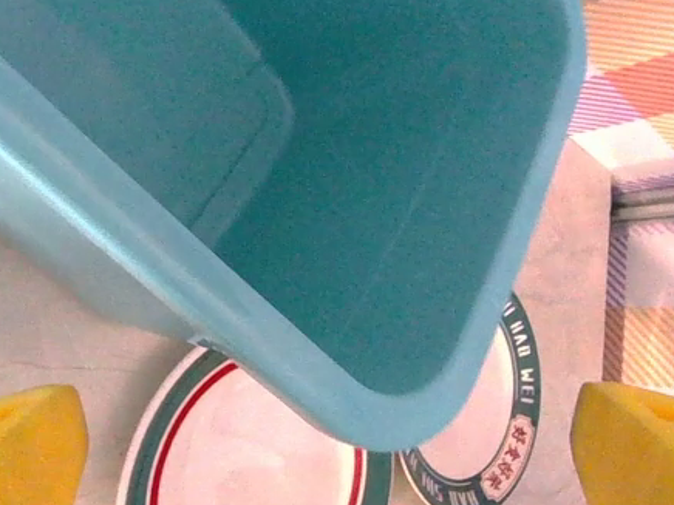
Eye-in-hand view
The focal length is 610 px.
Euclidean distance to the green-rimmed plate at 467,470 from fingertips: 0.412 m
